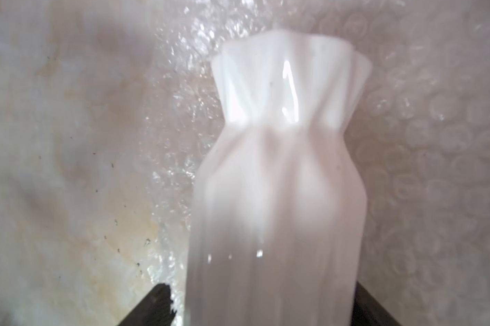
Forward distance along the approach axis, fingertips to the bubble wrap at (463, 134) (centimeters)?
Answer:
Around 2.4 cm to go.
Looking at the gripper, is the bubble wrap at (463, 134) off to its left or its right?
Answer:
Right, that's it.
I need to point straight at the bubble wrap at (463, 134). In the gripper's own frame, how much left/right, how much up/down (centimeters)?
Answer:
Move 8.1 cm right and 6.0 cm up.
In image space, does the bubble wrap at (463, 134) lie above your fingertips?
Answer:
Yes.
